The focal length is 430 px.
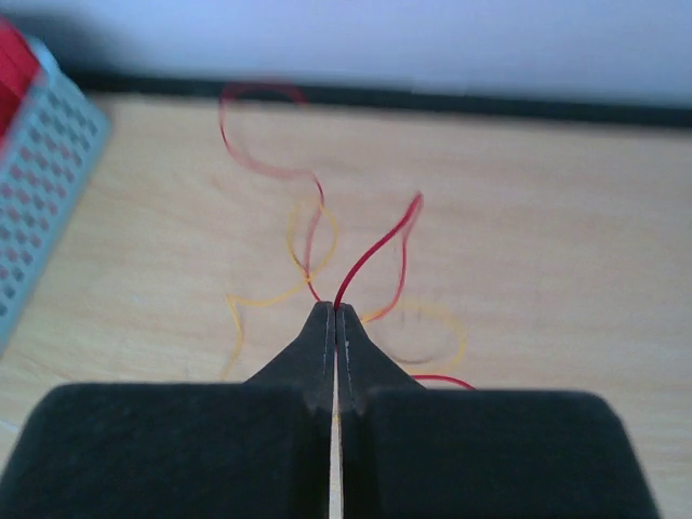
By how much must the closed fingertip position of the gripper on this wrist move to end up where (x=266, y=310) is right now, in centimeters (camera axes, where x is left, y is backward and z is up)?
(4.6, -18.2, -2.4)

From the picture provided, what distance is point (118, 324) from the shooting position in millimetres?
341

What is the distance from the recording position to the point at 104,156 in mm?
365

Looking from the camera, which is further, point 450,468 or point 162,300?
point 162,300

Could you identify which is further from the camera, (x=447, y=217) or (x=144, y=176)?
(x=144, y=176)

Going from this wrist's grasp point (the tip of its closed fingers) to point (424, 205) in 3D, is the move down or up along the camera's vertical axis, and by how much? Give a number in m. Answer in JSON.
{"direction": "up", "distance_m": 0.058}

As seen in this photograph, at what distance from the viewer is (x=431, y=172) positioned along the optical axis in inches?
13.13

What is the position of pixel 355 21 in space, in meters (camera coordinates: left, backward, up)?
(-0.018, -0.320, 0.179)

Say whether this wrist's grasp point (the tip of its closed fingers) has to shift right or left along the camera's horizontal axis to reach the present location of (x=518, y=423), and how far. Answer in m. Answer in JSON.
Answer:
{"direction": "right", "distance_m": 0.020}

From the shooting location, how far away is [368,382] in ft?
0.258

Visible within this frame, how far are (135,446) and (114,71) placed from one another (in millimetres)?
465

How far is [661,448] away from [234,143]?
0.395 meters

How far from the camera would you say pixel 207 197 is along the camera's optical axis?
0.350 meters

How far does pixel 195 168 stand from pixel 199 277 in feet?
0.301

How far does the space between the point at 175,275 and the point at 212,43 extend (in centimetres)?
20.3

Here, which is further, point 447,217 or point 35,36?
point 35,36

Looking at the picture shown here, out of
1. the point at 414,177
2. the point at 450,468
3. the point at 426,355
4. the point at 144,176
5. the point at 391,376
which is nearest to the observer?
the point at 450,468

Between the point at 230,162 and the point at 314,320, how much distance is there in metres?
0.262

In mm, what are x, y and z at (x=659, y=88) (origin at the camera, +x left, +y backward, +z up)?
(-276, -345, 141)

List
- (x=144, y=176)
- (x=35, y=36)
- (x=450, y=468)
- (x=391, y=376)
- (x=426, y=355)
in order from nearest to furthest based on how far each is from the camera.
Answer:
(x=450, y=468) → (x=391, y=376) → (x=426, y=355) → (x=144, y=176) → (x=35, y=36)

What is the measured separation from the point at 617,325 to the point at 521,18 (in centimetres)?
23.2

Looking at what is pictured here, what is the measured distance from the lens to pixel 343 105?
0.353 m

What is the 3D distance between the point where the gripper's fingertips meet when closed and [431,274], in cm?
19.1

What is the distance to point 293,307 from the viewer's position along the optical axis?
0.329 metres

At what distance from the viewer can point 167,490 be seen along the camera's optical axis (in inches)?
1.13

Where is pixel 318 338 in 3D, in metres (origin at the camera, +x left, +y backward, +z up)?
(0.004, -0.105, -0.020)

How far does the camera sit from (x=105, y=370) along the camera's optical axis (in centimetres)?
33.6
